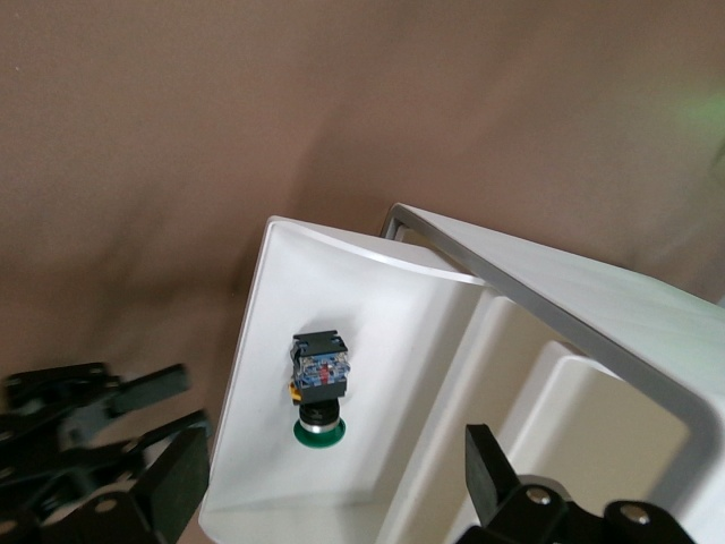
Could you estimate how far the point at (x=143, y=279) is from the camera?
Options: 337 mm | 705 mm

337 mm

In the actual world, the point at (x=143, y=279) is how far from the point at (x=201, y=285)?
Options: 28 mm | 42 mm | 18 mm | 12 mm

42 mm

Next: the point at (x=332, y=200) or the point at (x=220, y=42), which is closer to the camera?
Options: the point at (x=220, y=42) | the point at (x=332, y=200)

the point at (x=220, y=42)

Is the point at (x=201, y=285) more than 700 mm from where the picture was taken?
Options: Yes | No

No

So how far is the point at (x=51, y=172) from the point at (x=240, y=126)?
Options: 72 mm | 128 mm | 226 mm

128 mm

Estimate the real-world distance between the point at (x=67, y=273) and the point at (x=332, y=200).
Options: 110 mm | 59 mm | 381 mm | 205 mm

205 mm

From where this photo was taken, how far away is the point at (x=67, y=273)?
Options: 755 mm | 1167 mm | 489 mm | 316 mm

316 mm

